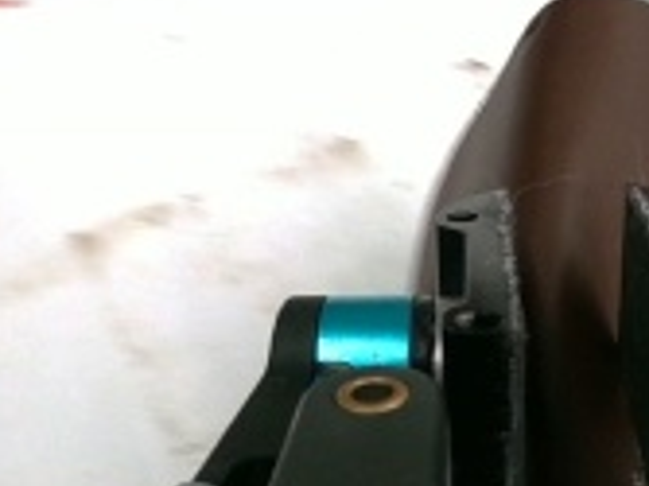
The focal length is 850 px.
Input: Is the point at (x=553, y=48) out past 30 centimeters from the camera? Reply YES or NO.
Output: NO.
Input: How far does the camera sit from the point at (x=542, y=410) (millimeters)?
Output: Around 108 millimeters.
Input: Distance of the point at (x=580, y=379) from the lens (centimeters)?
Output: Around 11.0 centimeters.
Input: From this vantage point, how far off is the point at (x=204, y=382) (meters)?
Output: Around 0.193 meters.
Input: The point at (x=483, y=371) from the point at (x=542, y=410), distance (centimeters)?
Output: Around 2.8 centimeters.
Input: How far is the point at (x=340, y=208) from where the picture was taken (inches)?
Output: Around 8.7 inches.
